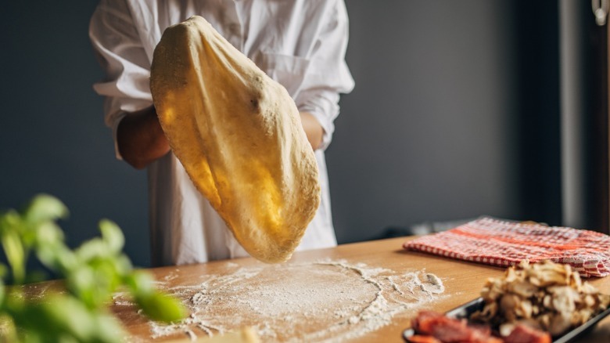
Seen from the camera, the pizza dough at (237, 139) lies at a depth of 1179 mm.
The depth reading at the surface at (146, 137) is 1492 mm.
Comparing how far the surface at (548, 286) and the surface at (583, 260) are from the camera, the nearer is the surface at (548, 286).
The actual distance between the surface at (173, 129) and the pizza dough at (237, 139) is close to 95 mm.
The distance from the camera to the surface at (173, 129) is 1188 mm.
